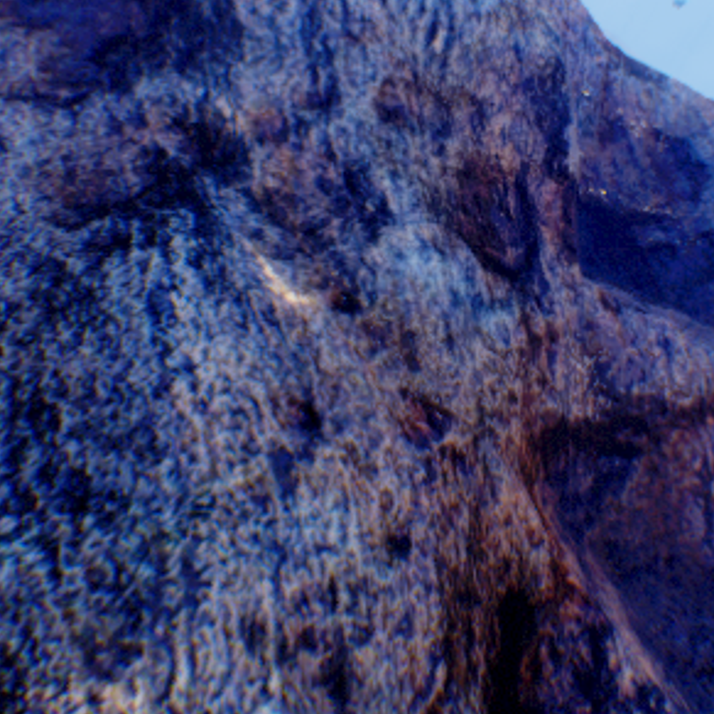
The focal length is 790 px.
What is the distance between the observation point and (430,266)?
2.62 metres

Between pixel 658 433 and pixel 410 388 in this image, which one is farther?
pixel 658 433

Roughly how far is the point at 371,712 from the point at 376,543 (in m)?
0.34

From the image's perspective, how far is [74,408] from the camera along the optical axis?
6.46ft

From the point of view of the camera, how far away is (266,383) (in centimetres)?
207

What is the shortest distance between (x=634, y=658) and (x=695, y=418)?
1024mm

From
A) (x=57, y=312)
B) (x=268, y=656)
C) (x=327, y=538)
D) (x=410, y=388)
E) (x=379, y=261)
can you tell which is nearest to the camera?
(x=268, y=656)

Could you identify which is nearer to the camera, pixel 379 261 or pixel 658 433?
pixel 379 261

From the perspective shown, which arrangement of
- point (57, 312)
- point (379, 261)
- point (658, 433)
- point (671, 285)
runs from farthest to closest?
point (671, 285) → point (658, 433) → point (379, 261) → point (57, 312)

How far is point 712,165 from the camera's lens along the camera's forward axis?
12.8 feet

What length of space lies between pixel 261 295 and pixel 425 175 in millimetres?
868

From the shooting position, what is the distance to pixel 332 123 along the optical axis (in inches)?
110

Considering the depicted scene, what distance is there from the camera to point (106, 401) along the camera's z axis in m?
1.97

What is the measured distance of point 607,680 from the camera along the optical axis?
2.28m

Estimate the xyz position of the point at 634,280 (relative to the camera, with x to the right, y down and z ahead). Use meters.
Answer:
(1.41, -0.38, 3.80)

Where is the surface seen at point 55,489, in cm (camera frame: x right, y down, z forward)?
(-59, 25, 184)

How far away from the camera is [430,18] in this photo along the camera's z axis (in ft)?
10.2

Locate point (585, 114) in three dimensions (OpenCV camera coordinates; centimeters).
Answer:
(122, -130, 392)

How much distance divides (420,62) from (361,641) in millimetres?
2159

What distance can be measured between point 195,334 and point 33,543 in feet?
1.84

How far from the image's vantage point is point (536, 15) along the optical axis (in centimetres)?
330

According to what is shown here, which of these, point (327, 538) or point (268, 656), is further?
point (327, 538)

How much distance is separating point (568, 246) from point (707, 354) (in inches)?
29.1
